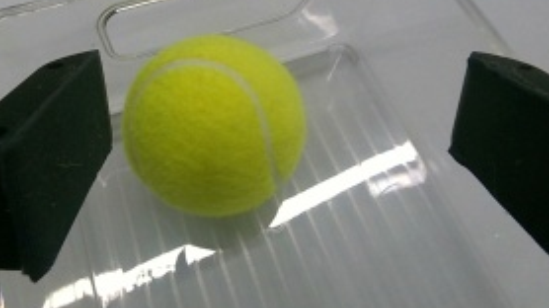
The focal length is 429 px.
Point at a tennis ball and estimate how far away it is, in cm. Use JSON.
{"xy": [214, 125], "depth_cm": 14.0}
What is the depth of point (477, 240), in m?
0.179
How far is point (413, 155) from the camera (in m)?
0.198
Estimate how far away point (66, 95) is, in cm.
8.1
